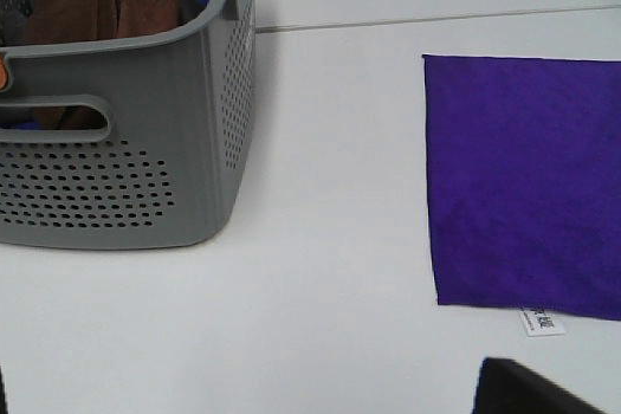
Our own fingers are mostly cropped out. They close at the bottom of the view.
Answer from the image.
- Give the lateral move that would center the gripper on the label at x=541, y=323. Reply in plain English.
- Measured sideways from the fingers, the position of the label at x=541, y=323 is 21.3 centimeters to the right.
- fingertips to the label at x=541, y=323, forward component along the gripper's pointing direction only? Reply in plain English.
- The along-axis distance from the fingertips to the label at x=541, y=323 works out to 26.0 centimeters.
